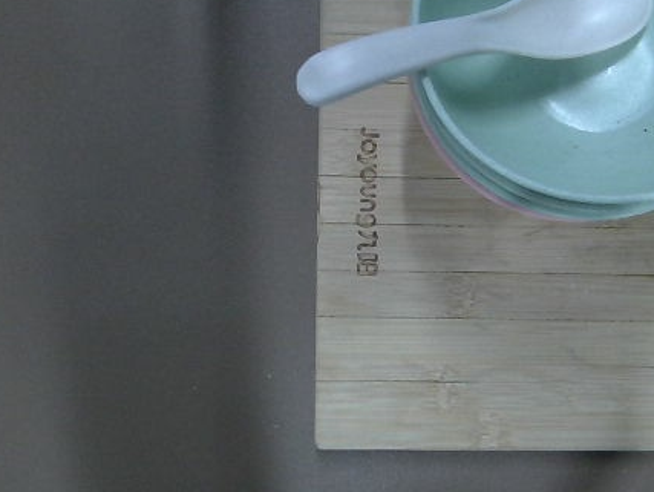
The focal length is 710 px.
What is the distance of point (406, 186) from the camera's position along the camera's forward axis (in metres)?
0.34

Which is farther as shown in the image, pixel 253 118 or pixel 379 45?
pixel 253 118

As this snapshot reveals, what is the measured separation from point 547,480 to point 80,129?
0.29m

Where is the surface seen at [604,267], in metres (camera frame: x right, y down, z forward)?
(0.135, 0.010, 0.338)

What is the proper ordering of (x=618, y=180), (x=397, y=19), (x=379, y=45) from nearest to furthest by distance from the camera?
(x=379, y=45)
(x=618, y=180)
(x=397, y=19)

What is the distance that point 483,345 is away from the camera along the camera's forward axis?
1.115 ft

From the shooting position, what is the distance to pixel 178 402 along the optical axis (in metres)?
0.35

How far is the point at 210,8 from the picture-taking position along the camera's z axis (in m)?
0.35

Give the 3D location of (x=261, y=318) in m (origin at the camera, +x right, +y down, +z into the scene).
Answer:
(-0.032, 0.035, 0.351)

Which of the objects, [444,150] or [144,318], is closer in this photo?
[444,150]

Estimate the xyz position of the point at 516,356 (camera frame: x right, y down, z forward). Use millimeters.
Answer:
(92, 54, 339)

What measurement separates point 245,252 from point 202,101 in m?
0.08

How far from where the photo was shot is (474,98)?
0.896 feet

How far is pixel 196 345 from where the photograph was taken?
0.35 metres

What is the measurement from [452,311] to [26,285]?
0.21 metres

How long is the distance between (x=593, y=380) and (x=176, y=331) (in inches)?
8.09

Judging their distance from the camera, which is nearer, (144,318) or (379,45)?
(379,45)

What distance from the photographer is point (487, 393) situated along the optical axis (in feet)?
1.12

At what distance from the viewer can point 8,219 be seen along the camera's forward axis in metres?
0.36

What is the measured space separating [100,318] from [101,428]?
0.177 ft

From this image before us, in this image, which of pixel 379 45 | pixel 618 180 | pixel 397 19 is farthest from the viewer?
pixel 397 19

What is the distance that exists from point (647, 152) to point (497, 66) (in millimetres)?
67

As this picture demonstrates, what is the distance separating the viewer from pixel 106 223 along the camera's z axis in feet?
1.16
